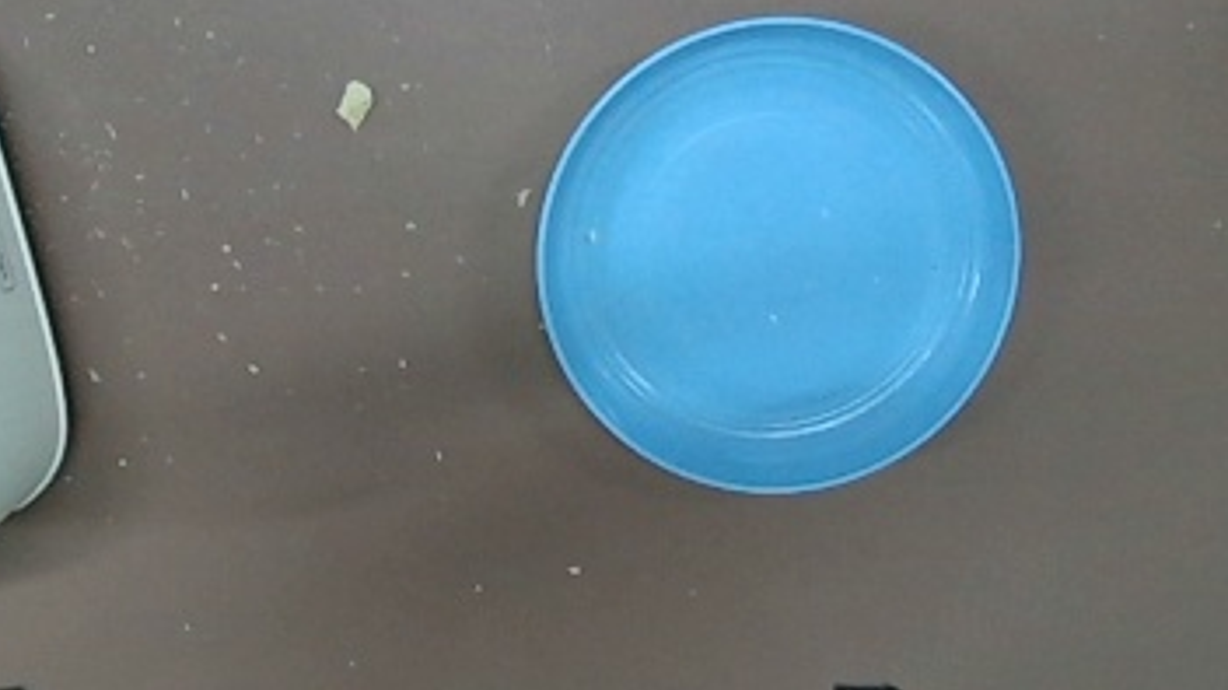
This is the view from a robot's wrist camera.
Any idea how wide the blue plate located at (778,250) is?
198mm.
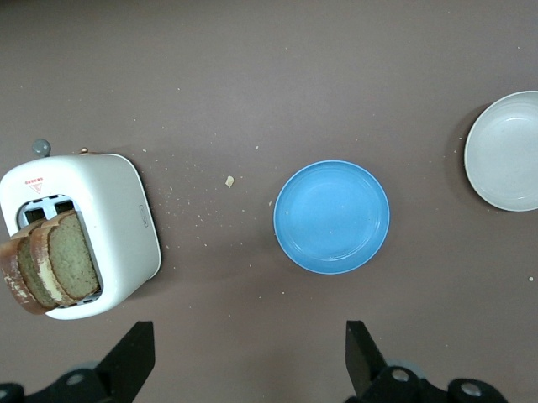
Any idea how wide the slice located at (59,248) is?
67mm.
